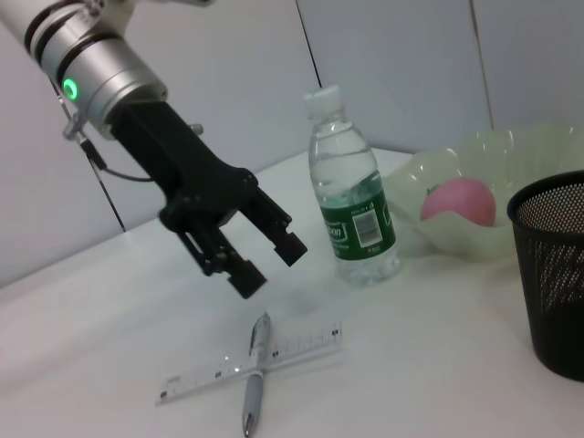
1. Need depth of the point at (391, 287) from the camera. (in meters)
Approximately 0.493 meters
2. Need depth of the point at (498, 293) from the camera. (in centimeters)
Approximately 44.0 centimeters
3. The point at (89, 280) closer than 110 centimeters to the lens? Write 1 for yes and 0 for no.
1
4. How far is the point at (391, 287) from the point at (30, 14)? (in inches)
Approximately 13.7 inches
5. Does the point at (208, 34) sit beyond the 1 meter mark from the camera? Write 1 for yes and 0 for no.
0
